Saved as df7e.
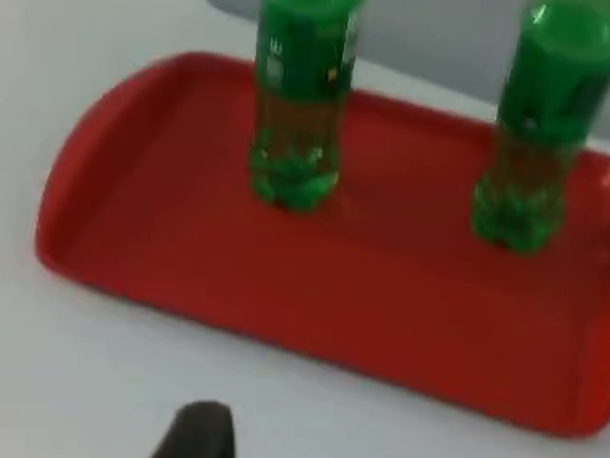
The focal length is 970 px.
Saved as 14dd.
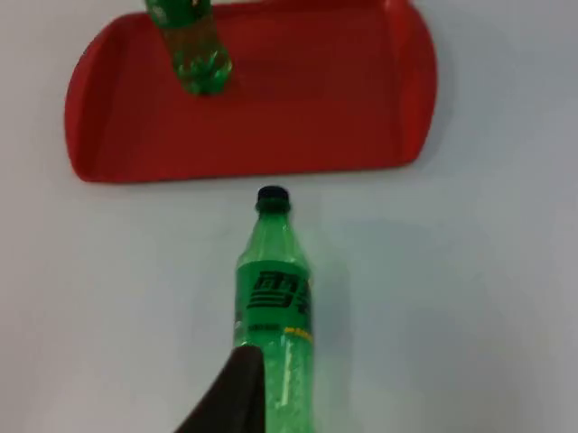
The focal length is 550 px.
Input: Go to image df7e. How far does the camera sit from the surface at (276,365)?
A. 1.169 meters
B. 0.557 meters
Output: B
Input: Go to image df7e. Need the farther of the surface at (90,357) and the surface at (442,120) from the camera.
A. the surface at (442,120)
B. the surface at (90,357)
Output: A
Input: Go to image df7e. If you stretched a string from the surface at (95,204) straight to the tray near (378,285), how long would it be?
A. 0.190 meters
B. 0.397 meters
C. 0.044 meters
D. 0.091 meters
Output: A
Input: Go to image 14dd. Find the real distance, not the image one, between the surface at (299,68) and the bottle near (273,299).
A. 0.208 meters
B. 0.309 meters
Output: B
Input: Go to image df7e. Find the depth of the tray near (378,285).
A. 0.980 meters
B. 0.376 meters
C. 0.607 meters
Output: C
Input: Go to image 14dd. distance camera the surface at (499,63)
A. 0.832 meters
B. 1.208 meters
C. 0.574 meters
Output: C
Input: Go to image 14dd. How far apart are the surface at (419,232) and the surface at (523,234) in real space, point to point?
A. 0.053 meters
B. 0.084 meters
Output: B
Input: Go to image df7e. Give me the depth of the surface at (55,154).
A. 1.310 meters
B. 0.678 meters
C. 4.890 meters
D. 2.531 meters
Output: B
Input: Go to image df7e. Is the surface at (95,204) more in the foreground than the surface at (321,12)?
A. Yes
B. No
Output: B
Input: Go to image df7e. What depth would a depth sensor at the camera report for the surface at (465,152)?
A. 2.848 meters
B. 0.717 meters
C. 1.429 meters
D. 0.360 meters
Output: B
